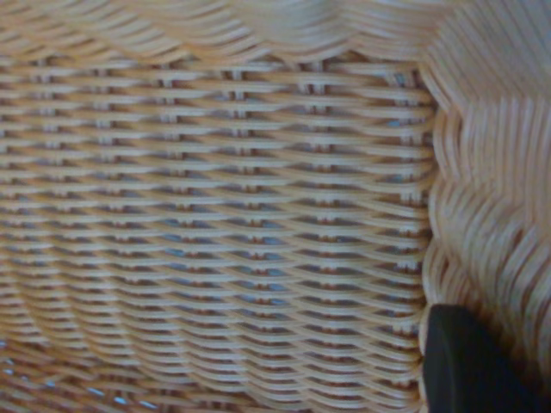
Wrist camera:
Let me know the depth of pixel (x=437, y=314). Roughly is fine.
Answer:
12 cm.
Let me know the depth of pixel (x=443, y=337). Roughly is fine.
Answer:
11 cm.
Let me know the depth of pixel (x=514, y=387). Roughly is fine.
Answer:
9 cm.
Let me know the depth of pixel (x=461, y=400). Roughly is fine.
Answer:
9 cm.
